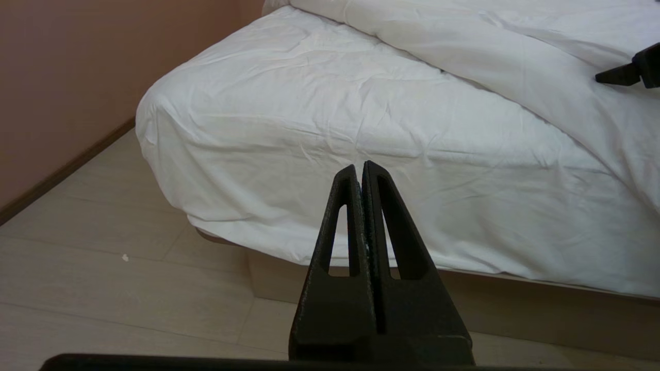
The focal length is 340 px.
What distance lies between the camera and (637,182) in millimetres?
441

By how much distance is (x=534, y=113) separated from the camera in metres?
0.508

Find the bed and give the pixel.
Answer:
(289, 268)

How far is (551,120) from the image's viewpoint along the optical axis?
0.487 metres

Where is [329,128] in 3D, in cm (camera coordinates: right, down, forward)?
(-0.1, -9.3, 51.2)

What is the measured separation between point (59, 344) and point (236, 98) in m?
0.721

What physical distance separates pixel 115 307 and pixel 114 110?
974 millimetres

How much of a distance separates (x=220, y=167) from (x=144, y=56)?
137.3 cm

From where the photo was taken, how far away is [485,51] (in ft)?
1.874

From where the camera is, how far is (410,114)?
512mm

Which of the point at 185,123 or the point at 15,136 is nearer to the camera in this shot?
the point at 185,123

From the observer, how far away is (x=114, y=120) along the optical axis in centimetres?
145.8

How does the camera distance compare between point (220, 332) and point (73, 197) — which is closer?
point (220, 332)

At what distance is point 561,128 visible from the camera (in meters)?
0.479

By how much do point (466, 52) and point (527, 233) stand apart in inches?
12.91

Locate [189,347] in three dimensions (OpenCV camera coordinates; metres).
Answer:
(-0.323, 0.361, 0.769)

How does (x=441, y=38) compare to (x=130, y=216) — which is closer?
(x=441, y=38)

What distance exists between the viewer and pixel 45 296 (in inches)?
34.05
